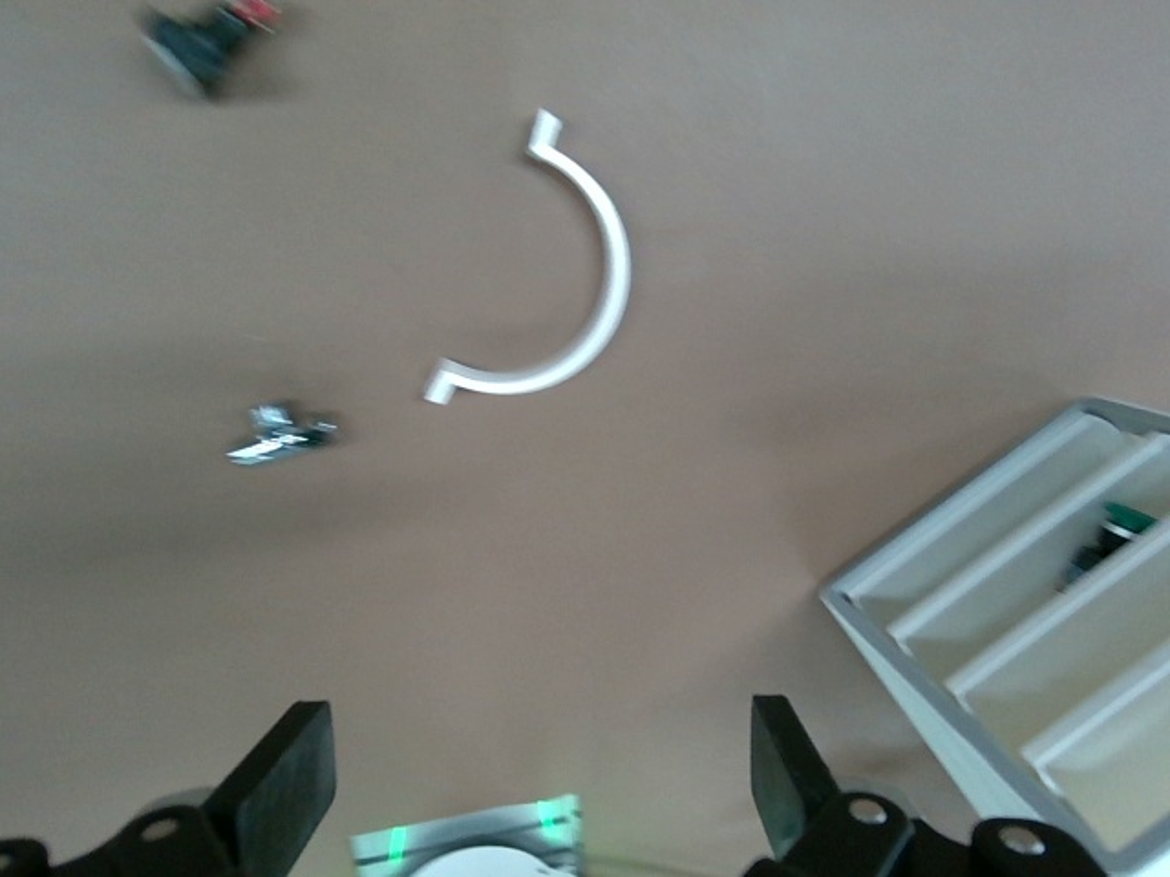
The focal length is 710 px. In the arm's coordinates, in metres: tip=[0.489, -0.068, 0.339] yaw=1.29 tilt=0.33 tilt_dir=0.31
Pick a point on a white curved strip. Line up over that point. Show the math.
White curved strip: pixel (452, 375)
Where the gripper would land: (478, 362)
Gap right in the image ≈ -0.018 m
Gap up in the image ≈ -0.003 m
Image right, in the arm's axes = (cos(yaw), sin(yaw)) = (cos(1.29), sin(1.29)) = (0.277, 0.961)
Image up, in the arm's axes = (-sin(yaw), cos(yaw)) = (-0.961, 0.277)
Move = gap right * image right + gap up * image up = -0.018 * (0.277, 0.961) + (-0.003) * (-0.961, 0.277) = (-0.002, -0.018) m
Target = tip + move = (0.489, -0.068) + (-0.002, -0.018) = (0.487, -0.086) m
Length of the move = sqrt((-0.002)^2 + (-0.018)^2) = 0.018 m
Lined up to begin with (within 0.02 m)? 0.018 < 0.02, so yes
